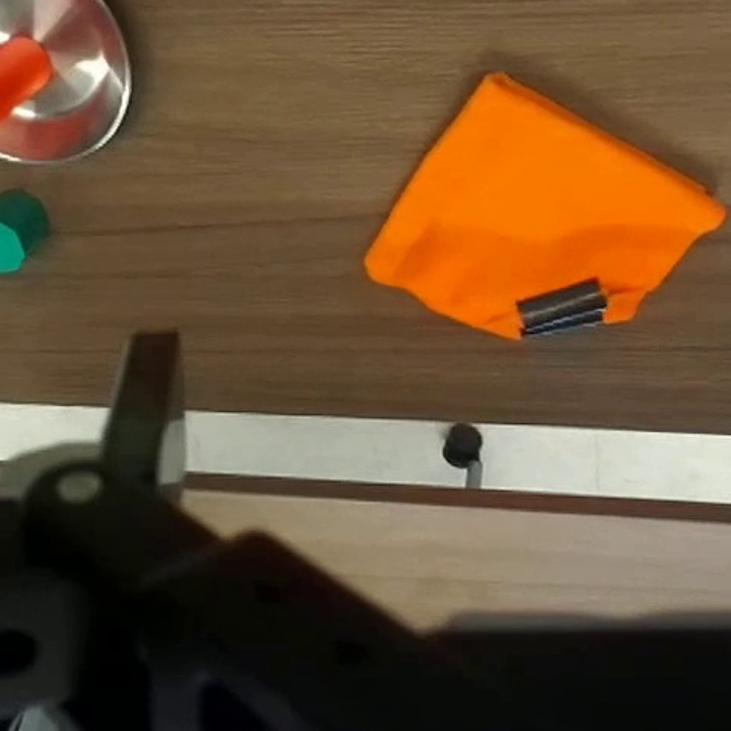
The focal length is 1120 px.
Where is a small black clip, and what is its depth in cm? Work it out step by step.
Position in the image: (563, 307)
Endpoints: (519, 319), (606, 300)
Span in the image = √((606 - 519)² + (319 - 300)²) = 89 px
Actual span ≈ 4.9 cm
Depth = focal length × actual span / span in the image = 1120 × 4.9 / 89 = 61.7 cm
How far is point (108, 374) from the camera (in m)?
0.82
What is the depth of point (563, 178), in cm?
62.3
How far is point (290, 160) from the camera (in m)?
0.69
